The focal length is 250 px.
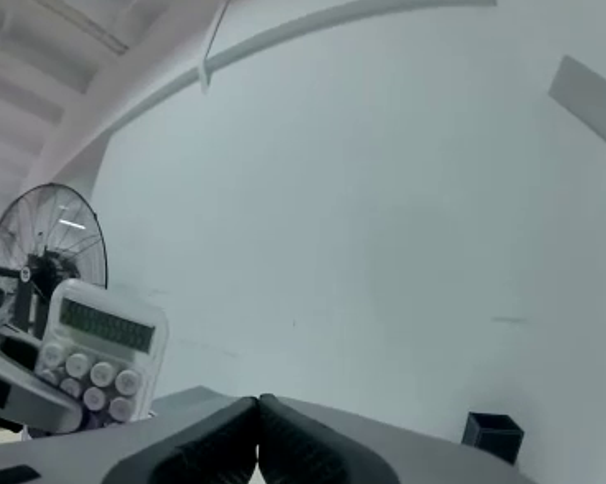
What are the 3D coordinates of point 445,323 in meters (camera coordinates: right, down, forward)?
(0.320, 0.171, 0.512)

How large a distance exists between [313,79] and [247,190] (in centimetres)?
49.7

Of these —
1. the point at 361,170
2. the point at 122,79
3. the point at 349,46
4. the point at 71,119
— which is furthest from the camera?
the point at 71,119

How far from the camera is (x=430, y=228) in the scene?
588 millimetres

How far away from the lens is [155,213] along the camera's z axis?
1.050 m

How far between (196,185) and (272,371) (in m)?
0.783

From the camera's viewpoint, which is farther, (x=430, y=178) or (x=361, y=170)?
(x=361, y=170)

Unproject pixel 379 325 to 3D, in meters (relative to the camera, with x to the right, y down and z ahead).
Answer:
(0.184, 0.191, 0.565)

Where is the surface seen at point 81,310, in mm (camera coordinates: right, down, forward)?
(-162, 48, 134)

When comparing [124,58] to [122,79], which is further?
[124,58]

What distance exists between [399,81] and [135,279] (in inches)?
51.78

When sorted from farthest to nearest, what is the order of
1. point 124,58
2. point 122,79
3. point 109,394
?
point 124,58
point 122,79
point 109,394

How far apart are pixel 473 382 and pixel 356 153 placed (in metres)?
0.645

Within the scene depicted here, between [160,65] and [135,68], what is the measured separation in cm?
62.3

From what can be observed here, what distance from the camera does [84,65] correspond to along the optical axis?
2526 mm

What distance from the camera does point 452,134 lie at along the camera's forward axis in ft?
2.065

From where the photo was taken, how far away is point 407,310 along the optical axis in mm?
552

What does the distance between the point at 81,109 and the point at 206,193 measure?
3.576m

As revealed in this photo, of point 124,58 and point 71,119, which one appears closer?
point 124,58

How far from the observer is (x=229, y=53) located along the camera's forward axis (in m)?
1.139

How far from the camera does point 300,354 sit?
61.1 centimetres

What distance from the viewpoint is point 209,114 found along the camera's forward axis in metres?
1.092

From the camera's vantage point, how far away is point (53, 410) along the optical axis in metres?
0.090
